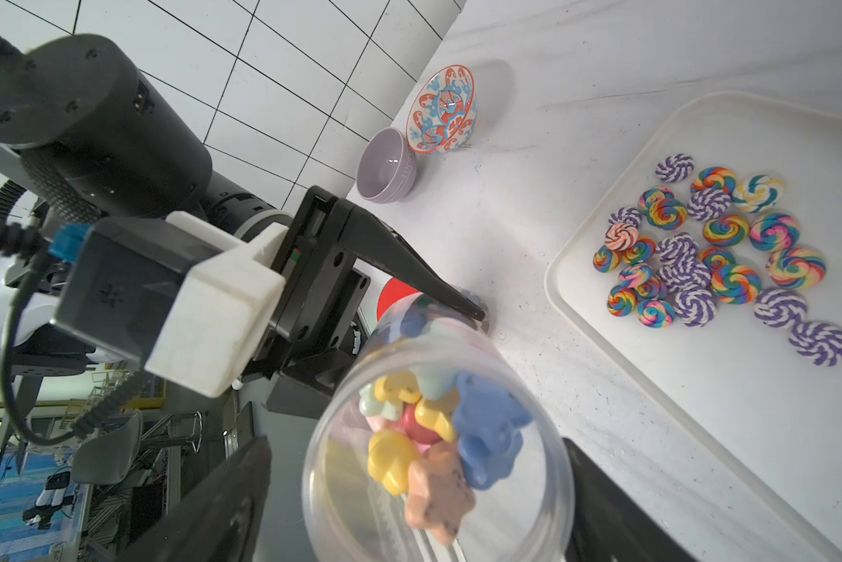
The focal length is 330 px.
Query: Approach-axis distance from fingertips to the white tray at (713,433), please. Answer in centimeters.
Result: 10.7 cm
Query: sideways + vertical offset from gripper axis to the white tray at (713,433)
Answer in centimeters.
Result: 22.8 cm to the right, 12.4 cm down
